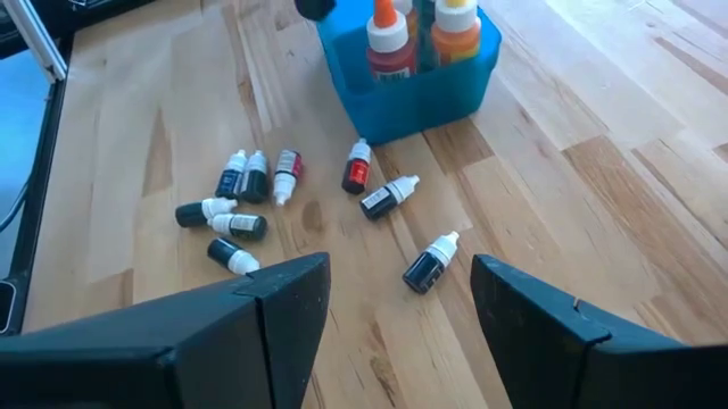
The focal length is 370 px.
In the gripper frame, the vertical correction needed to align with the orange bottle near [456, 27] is 8.1 cm up.
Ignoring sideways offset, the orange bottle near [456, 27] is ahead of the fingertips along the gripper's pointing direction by 18.2 cm.
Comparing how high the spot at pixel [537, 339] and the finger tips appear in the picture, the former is lower.
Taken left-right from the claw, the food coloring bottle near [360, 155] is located 2.0 cm to the left.
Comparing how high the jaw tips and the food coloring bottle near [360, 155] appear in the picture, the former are lower.
